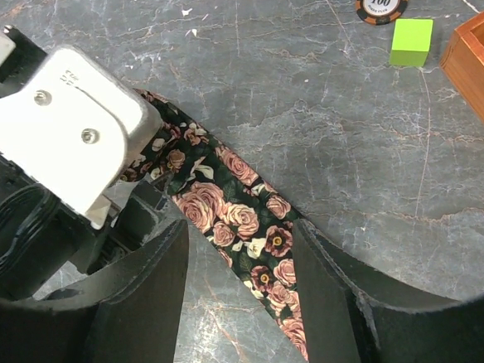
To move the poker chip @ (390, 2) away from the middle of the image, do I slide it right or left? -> right
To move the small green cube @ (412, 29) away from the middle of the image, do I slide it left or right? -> right
